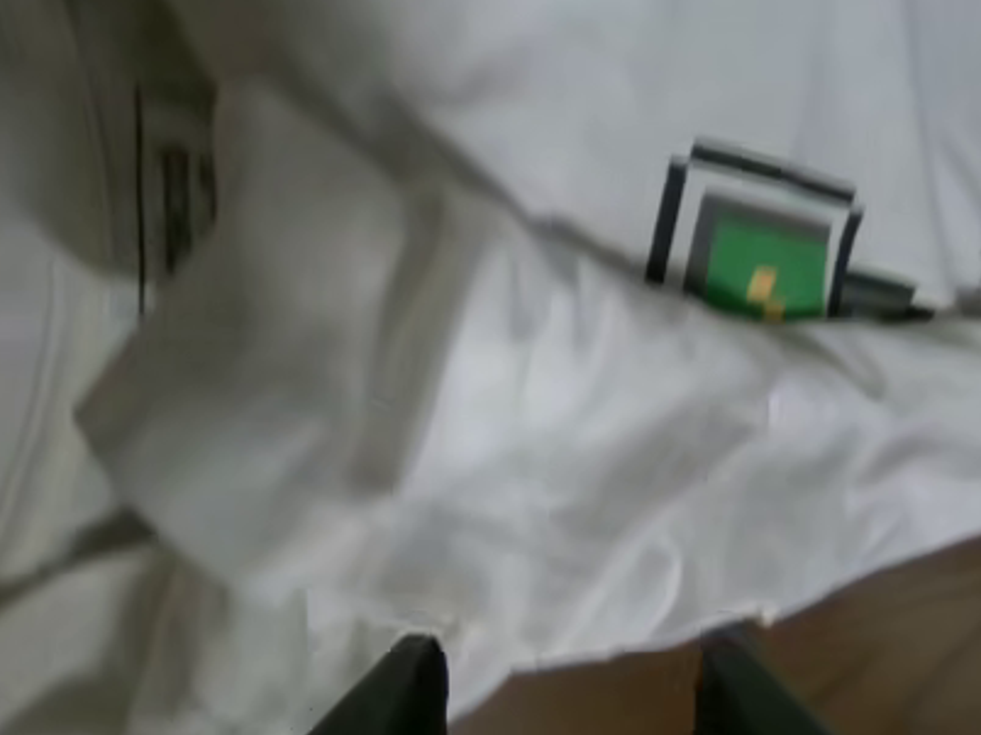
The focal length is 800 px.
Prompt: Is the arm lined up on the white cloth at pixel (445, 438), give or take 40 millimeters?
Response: yes

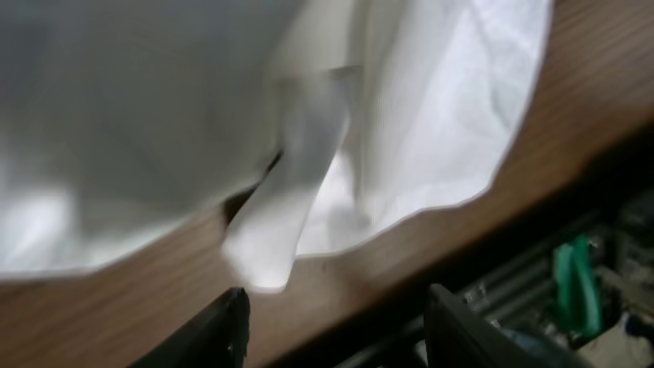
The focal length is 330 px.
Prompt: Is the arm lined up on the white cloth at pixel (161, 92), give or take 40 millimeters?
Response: no

